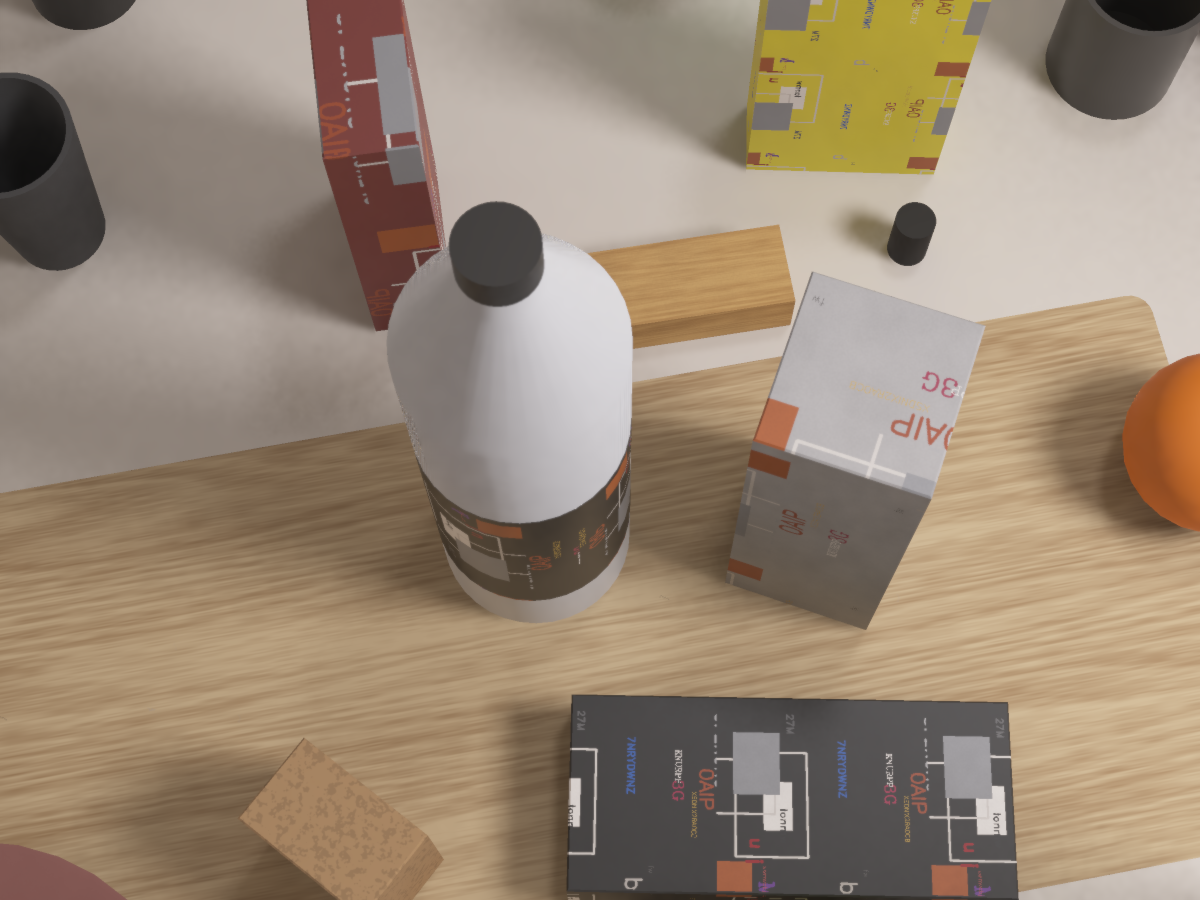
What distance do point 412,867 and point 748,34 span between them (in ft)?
1.53

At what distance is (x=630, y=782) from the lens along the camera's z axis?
0.81 m

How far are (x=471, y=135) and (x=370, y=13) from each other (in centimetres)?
18.4

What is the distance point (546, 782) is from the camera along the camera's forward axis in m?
0.85

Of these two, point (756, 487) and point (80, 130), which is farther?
point (80, 130)

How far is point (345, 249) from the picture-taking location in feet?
3.08

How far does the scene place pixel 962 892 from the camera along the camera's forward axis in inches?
31.19

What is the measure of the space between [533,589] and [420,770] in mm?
105

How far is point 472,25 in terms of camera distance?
3.220 ft

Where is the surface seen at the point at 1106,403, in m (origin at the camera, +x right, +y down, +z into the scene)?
(0.246, -0.023, 0.906)

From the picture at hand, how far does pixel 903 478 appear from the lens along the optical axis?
2.255 ft

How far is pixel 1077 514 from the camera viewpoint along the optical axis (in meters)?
0.89

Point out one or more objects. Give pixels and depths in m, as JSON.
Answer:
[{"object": "box", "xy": [789, 799], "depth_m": 0.806}]

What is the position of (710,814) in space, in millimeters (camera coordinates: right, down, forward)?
(48, 157, 804)

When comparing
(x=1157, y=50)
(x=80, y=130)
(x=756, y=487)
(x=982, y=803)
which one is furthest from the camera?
(x=80, y=130)

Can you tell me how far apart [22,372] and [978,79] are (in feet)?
1.66

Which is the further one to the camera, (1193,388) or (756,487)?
(1193,388)

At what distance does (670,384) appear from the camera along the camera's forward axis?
0.91m
